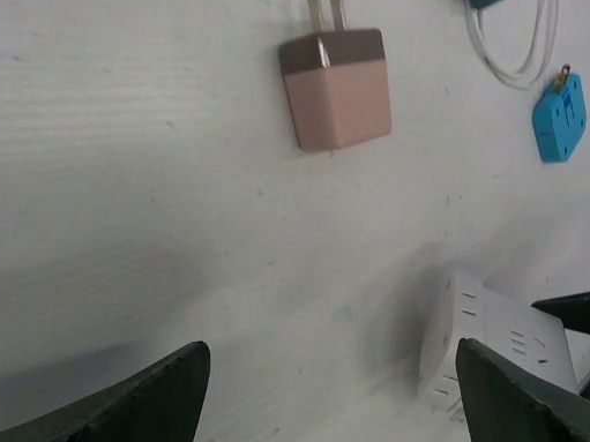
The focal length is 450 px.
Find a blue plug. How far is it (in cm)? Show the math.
Pixel: (560, 113)
Edges: (559, 75), (559, 160)
Apparent size = 160 - 75 = 85 px
Actual size: about 6.6 cm
Depth = focal length * actual size / apparent size = 450 * 6.6 / 85 = 34.9 cm
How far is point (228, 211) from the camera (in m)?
0.180
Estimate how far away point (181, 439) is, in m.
0.122
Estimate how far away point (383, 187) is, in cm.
24.3
